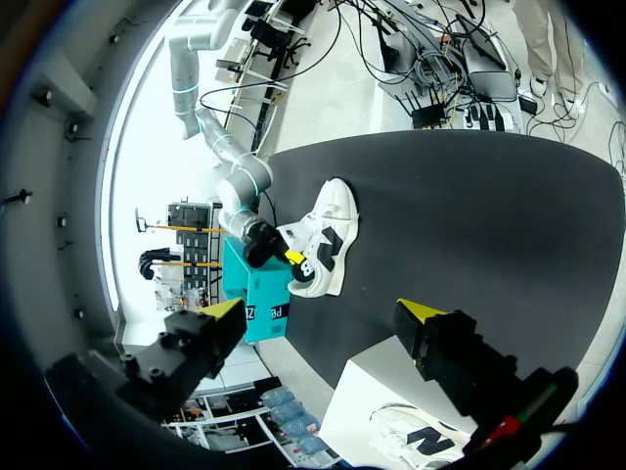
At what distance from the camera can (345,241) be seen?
1.508 feet

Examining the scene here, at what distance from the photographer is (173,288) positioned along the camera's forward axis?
2781 mm

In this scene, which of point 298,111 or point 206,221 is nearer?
point 298,111

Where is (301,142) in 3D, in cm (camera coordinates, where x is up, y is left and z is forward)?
(95.2, 20.6, 215.0)

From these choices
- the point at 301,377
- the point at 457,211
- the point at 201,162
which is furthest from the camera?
the point at 201,162

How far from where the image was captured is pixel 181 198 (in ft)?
8.676

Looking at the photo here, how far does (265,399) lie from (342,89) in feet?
11.883

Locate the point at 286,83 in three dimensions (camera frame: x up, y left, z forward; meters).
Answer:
(2.300, 0.545, 2.667)

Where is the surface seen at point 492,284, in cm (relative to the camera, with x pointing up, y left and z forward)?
(-8.7, -26.5, 22.5)

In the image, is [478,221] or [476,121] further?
[476,121]

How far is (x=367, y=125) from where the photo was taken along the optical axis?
1420 millimetres

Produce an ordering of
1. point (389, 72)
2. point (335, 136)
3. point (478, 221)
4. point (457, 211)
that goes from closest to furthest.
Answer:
1. point (478, 221)
2. point (457, 211)
3. point (389, 72)
4. point (335, 136)

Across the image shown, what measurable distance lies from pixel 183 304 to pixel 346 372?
150.52 inches

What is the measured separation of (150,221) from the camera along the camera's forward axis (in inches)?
94.10

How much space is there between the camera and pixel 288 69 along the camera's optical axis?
106.23 inches

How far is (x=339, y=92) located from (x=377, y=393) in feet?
6.993

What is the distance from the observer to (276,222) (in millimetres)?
789

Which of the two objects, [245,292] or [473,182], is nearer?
[473,182]

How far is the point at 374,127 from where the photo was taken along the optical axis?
136.5 centimetres

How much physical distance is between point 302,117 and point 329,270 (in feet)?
7.324

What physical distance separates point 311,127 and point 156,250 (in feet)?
8.096

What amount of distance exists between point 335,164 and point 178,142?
313.5 centimetres

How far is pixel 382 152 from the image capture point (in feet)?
1.347
